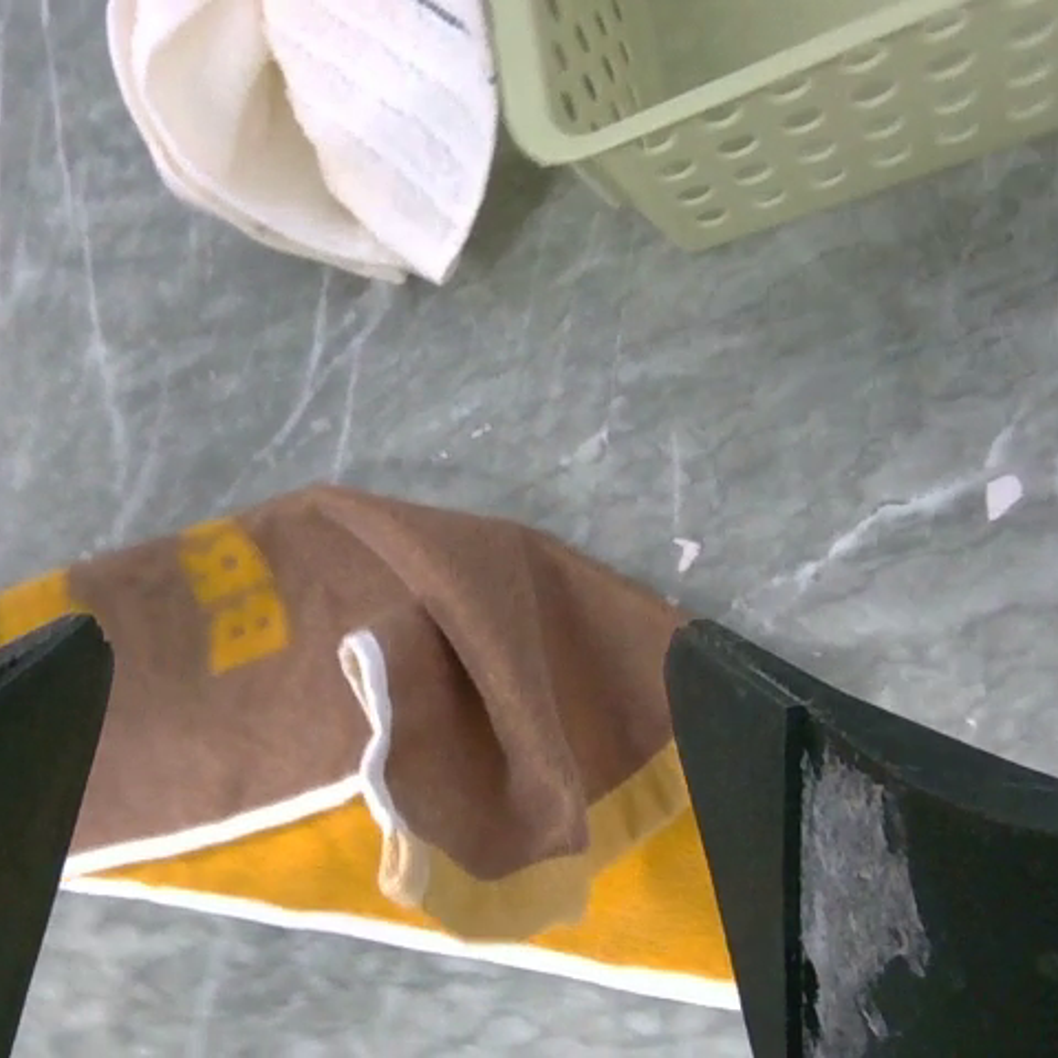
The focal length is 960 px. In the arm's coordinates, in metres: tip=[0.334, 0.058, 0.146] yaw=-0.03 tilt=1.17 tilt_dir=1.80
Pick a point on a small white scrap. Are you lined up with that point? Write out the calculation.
Small white scrap: pixel (1006, 490)
Going straight down, the gripper lands at: (646, 686)
Offset right in the image ≈ 0.089 m
Offset up in the image ≈ 0.045 m
Image right, in the arm's axes = (cos(yaw), sin(yaw)) = (cos(-0.03), sin(-0.03)) = (1.000, -0.030)
Image up, in the arm's axes = (-sin(yaw), cos(yaw)) = (0.030, 1.000)
Move = offset right × image right + offset up × image up = 0.089 × (1.000, -0.030) + 0.045 × (0.030, 1.000) = (0.090, 0.042) m
Goal = tip + move = (0.334, 0.058) + (0.090, 0.042) = (0.424, 0.100) m
Length of the move = √(0.090² + 0.042²) = 0.099 m
Lined up (within 0.02 m)? 0.099 ≥ 0.02, so no
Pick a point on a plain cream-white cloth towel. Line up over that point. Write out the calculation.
Plain cream-white cloth towel: pixel (311, 104)
Going straight down, the gripper lands at: (646, 686)
Offset right in the image ≈ -0.098 m
Offset up in the image ≈ 0.198 m
Image right, in the arm's axes = (cos(yaw), sin(yaw)) = (cos(-0.03), sin(-0.03)) = (1.000, -0.030)
Image up, in the arm's axes = (-sin(yaw), cos(yaw)) = (0.030, 1.000)
Move = offset right × image right + offset up × image up = -0.098 × (1.000, -0.030) + 0.198 × (0.030, 1.000) = (-0.092, 0.201) m
Goal = tip + move = (0.334, 0.058) + (-0.092, 0.201) = (0.242, 0.259) m
Length of the move = √((-0.092)² + 0.201²) = 0.221 m
Lined up to begin with (within 0.02 m)? 0.221 ≥ 0.02, so no
